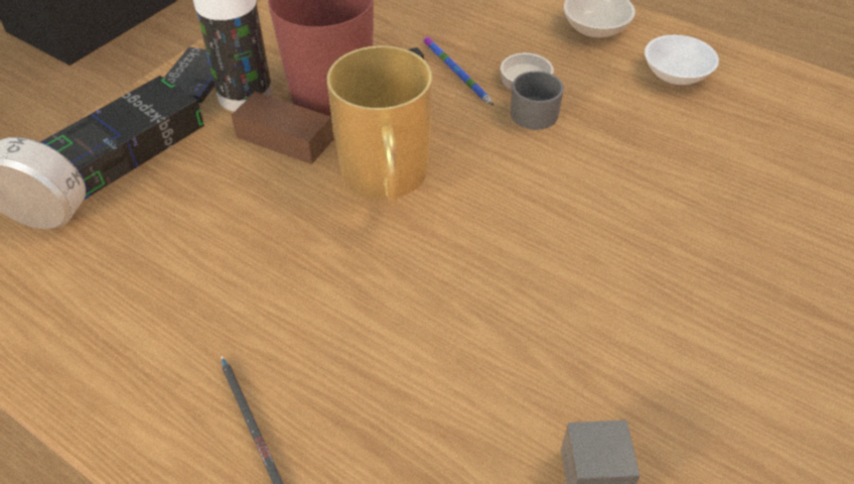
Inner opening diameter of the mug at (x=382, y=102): 9 cm
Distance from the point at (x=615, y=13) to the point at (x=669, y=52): 9 cm
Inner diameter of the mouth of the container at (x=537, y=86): 5 cm
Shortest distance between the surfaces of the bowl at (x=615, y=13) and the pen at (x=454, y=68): 14 cm
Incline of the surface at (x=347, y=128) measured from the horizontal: 89°
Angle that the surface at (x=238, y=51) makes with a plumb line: 0°
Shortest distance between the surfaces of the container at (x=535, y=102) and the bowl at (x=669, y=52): 11 cm
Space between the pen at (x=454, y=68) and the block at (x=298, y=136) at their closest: 16 cm
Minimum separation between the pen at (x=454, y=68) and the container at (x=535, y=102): 2 cm
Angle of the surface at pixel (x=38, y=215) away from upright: 0°
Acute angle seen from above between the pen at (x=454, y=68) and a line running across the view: 59°
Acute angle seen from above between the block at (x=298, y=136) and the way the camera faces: 63°
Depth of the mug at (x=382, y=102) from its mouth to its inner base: 11 cm
